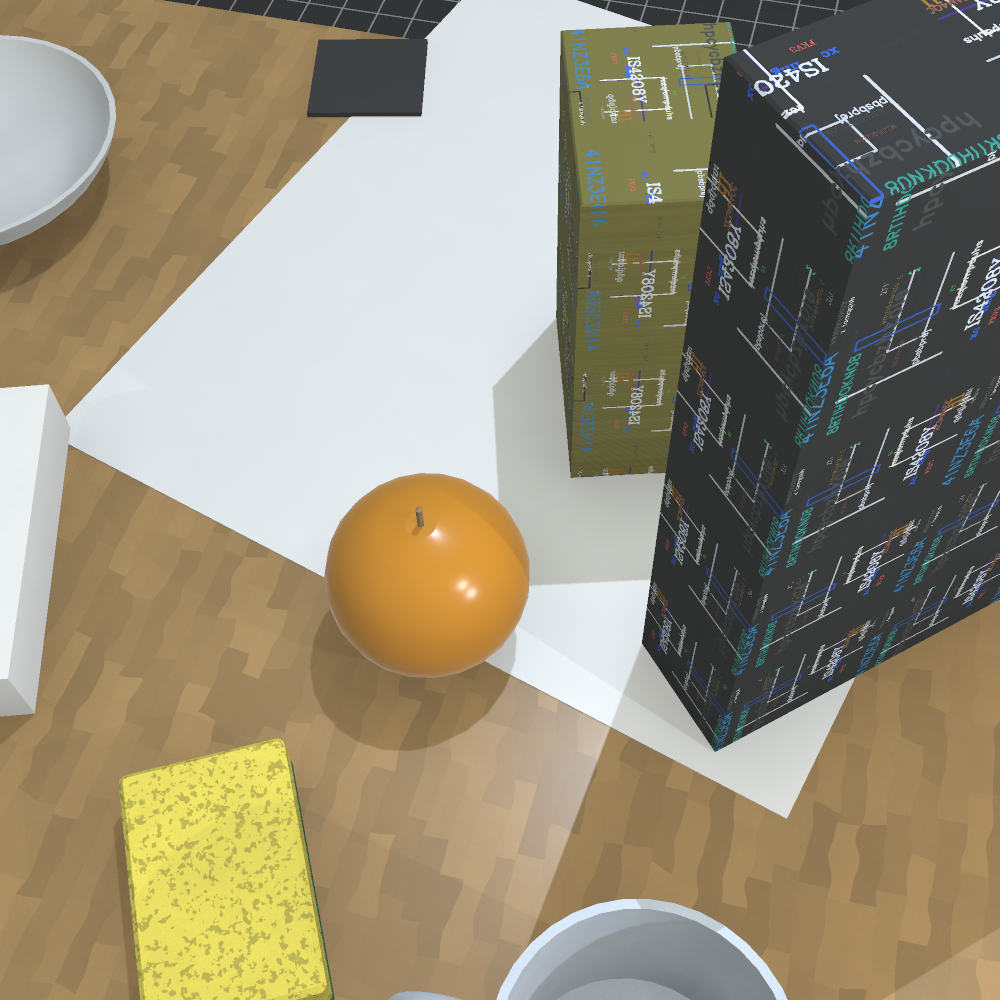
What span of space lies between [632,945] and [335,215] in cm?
40.8

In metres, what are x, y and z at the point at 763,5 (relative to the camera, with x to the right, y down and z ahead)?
(0.423, -0.793, 2.112)

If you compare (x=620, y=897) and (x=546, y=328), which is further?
(x=546, y=328)

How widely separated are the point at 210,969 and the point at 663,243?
0.297 metres

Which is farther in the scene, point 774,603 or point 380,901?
point 380,901

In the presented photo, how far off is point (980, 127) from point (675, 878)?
11.94 inches

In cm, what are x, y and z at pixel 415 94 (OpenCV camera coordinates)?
(-4.7, -22.5, 73.0)

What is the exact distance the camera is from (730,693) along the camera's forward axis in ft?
1.544

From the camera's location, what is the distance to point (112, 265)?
26.31 inches

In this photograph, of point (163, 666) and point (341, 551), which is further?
point (163, 666)

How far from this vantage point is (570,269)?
517mm

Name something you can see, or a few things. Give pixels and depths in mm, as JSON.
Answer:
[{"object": "box", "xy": [630, 231], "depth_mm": 462}]

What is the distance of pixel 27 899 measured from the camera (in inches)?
19.30

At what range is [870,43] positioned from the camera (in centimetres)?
30.0

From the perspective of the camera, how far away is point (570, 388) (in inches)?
21.90

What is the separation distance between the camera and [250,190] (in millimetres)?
696

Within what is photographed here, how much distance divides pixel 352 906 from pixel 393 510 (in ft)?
0.482

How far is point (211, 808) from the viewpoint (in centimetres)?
48.2
